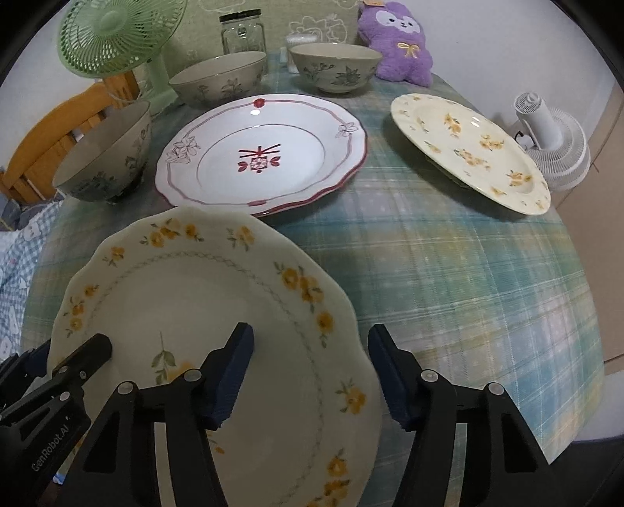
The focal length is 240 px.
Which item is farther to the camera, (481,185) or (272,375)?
(481,185)

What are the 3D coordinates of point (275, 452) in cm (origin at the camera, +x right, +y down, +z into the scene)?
(-1.7, 9.3, 9.3)

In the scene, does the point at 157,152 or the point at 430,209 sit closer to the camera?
the point at 430,209

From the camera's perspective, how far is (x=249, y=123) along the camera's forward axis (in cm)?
21.2

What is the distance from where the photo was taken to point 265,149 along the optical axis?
199 mm

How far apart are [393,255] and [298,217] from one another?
0.236 feet

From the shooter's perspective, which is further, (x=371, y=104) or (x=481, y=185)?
(x=371, y=104)

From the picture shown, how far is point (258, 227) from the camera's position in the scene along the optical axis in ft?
0.394

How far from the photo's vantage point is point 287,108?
0.207 metres

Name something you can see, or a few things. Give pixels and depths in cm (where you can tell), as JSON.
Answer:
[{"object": "green fan", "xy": [116, 35]}, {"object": "smaller yellow-flowered plate", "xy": [471, 151], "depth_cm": 21.4}, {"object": "purple plush toy", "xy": [398, 38]}, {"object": "glass jar", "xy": [243, 32]}, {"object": "white fan", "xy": [553, 141]}, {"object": "white plate", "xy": [261, 154], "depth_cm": 19.5}]

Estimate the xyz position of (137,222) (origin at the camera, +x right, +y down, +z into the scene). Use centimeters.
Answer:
(-11.2, -2.9, 12.5)

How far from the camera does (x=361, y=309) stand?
0.456 feet

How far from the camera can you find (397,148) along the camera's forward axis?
0.695 feet

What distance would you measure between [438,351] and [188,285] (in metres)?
0.157

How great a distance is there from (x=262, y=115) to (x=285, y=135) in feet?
0.131

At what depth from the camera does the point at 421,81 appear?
0.309 metres

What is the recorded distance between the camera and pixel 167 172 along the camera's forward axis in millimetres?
156

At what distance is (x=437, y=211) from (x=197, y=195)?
0.187 meters
